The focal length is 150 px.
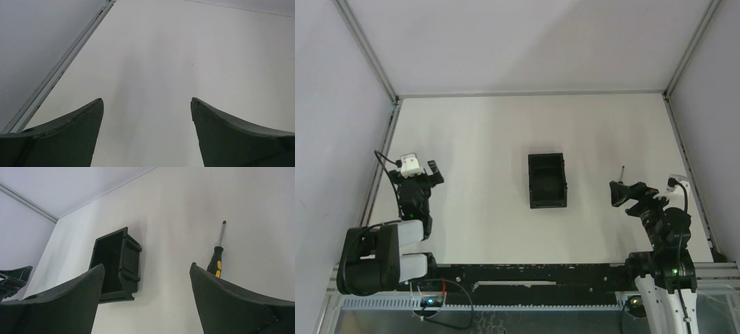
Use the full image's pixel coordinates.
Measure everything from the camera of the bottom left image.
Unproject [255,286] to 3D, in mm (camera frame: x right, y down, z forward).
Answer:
(183, 60, 255)

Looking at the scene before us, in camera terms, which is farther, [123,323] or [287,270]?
[123,323]

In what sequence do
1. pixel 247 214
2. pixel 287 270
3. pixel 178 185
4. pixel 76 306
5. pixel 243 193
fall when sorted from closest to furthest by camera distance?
1. pixel 76 306
2. pixel 287 270
3. pixel 247 214
4. pixel 243 193
5. pixel 178 185

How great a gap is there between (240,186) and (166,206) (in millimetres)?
197

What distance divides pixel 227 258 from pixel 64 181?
779mm

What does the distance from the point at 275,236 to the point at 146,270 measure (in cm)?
27.4

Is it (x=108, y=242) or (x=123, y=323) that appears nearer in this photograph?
(x=123, y=323)

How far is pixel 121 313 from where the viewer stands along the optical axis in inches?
14.46

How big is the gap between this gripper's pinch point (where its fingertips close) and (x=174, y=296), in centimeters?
19.5

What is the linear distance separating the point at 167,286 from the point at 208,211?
8.19 inches

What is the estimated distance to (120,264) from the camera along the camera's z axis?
331 mm

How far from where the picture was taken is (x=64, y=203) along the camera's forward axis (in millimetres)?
842

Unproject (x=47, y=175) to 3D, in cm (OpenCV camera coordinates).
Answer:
(-47.0, -35.1, 69.0)

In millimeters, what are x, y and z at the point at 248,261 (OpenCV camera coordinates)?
(186, 20, 277)

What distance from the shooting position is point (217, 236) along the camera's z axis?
13.02 inches

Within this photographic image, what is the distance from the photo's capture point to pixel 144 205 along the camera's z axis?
52.2cm

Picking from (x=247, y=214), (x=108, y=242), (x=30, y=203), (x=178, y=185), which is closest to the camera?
(x=247, y=214)

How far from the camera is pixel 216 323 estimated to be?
3.65 inches

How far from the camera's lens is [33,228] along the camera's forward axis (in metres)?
0.853

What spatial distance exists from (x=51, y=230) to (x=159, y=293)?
0.908 m

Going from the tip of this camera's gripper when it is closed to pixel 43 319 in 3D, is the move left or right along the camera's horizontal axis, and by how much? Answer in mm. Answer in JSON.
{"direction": "left", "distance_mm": 42}

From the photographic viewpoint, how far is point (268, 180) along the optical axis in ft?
1.098

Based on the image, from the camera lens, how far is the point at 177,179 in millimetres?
498

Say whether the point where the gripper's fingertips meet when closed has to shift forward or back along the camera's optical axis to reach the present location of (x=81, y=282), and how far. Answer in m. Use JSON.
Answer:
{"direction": "back", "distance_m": 0.052}

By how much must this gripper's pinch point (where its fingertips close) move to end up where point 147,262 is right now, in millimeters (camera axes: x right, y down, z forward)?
(0, 13, 246)

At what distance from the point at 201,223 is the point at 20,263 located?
2.957 feet

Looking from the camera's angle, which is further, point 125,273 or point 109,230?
point 109,230
